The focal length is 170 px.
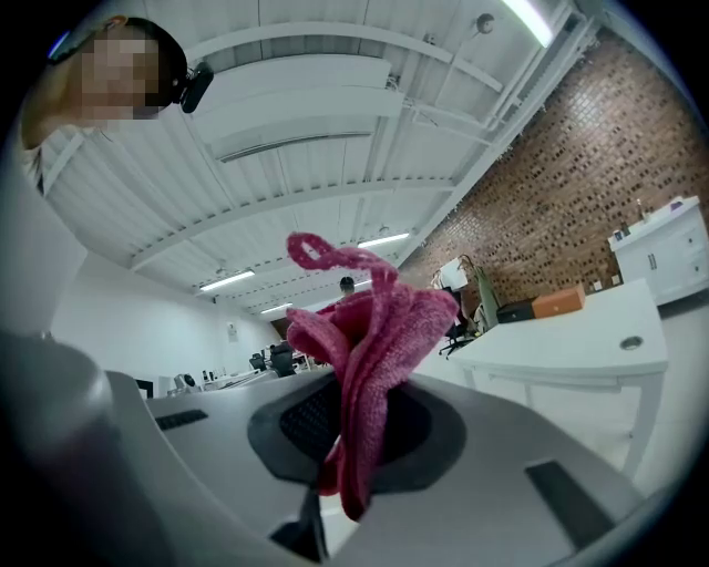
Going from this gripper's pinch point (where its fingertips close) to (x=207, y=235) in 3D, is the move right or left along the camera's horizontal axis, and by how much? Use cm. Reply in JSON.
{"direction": "left", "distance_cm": 228.0}

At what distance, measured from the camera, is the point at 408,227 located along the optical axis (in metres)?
4.017

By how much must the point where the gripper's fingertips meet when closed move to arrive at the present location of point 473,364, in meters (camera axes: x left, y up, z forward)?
(-0.512, -0.300, 0.498)

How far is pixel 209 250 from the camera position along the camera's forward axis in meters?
2.290

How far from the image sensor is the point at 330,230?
10.484ft

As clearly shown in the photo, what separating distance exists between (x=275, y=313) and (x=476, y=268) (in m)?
6.346

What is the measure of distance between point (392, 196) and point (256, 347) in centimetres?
599.0

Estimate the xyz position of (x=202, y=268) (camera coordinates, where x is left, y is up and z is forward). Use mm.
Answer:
(3081, 313, 2587)

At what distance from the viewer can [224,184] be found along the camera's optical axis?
1446 mm

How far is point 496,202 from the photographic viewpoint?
6.326 feet

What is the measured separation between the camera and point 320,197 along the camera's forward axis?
206.5 centimetres

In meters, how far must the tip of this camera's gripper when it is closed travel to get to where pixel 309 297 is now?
6.076

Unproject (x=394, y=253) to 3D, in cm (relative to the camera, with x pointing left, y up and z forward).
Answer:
(-123.4, 104.9, 546.4)

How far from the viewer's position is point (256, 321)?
5653 millimetres

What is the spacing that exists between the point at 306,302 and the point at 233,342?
107.36 inches

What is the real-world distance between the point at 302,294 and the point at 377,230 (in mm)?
3684

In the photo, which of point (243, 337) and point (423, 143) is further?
point (243, 337)

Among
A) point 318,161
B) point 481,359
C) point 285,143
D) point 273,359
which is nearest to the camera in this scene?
point 481,359

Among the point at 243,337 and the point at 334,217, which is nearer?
the point at 334,217

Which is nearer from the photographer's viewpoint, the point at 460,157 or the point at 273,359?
the point at 460,157

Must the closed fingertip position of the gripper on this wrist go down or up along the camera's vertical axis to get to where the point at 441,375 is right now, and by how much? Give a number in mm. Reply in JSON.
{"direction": "down", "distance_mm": 1264}

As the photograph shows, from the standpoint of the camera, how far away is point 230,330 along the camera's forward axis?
13.312 feet

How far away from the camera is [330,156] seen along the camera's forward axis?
1669 millimetres

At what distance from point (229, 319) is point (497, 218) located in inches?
261.03

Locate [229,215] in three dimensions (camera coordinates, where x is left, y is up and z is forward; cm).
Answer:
(170.9, 92.1, 181.3)

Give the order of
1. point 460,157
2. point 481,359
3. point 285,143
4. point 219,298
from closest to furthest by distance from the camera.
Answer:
point 481,359 < point 285,143 < point 460,157 < point 219,298

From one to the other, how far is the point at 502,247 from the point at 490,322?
117.0 cm
